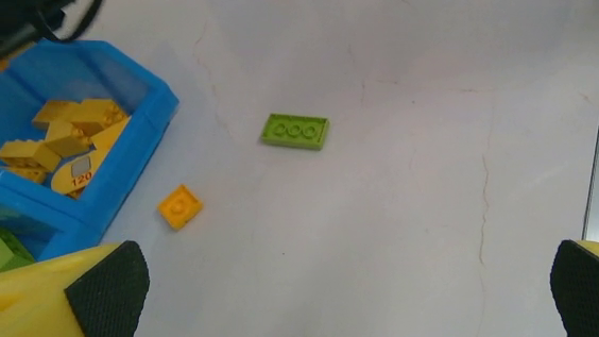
If this photo were printed as a transparency, would the blue tray near 55,225 appear on the left or right when viewed face-down? Answer in JSON. Answer: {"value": "right"}
Is the blue tray near 55,225 closer to the image's left edge than to its right edge? Answer in JSON. Answer: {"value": "yes"}
